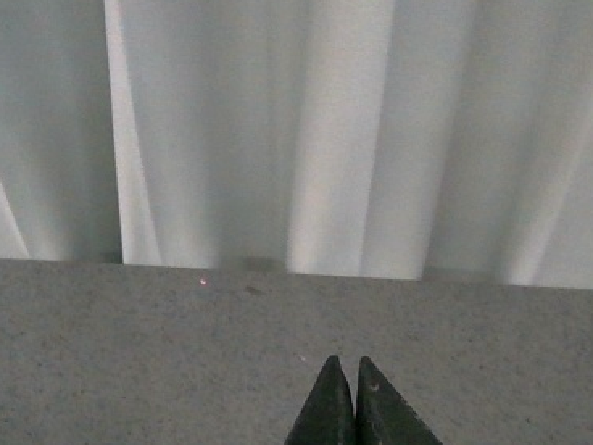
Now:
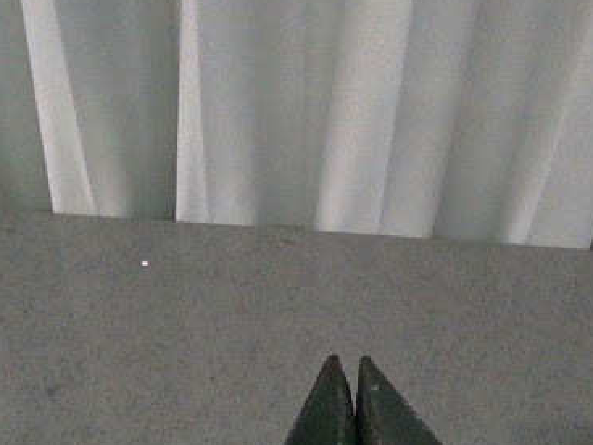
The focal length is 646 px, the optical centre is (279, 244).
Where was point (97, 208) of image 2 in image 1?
[30, 252]
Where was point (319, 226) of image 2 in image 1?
[291, 269]
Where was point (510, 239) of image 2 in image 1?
[513, 280]
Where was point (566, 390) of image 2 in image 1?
out of view
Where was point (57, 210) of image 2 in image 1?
out of view
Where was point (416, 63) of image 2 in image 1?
[400, 83]
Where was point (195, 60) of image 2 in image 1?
[128, 85]
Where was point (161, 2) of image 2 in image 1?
[88, 10]
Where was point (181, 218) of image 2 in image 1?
[129, 261]
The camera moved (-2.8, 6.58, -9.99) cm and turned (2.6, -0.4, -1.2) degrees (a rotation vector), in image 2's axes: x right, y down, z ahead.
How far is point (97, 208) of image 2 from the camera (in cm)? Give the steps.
Same point in image 1: (30, 252)
Lens distortion: small
With the camera's turn undone = (30, 252) rotated by (-2.6, 0.4, 1.2) degrees = (34, 276)
Disparity in y = 276 - 208 = 68 px
Pixels from centre = 276 - 244 = 32 px
Depth = (focal length * move down - pixels from centre * move ahead) / disparity = (646 * 6.58 - 32 * (-9.99)) / 68 = (4250.68 - (-319.68)) / 68 = 4570.36 / 68 = 67.2 cm
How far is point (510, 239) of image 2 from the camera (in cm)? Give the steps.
Same point in image 1: (513, 280)
Lens distortion: small
With the camera's turn undone = (513, 280) rotated by (-2.6, 0.4, 1.2) degrees = (518, 315)
Disparity in y = 315 - 239 = 76 px
Pixels from centre = 315 - 244 = 71 px
Depth = (focal length * move down - pixels from centre * move ahead) / disparity = (646 * 6.58 - 71 * (-9.99)) / 76 = (4250.68 - (-709.29)) / 76 = 4959.97 / 76 = 65.3 cm
